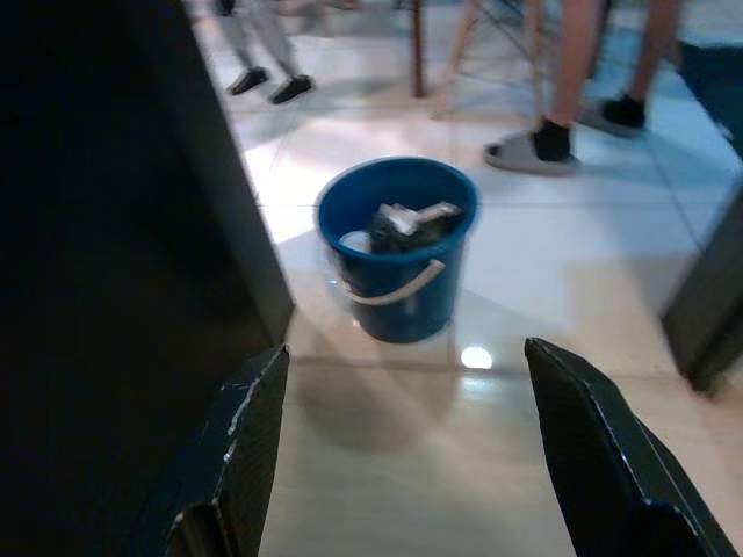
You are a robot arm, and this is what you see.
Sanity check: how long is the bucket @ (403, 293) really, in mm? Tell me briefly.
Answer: About 359 millimetres.
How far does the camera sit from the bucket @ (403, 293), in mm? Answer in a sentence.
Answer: It's 796 millimetres away.
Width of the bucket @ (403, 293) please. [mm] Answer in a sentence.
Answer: It measures about 251 millimetres.
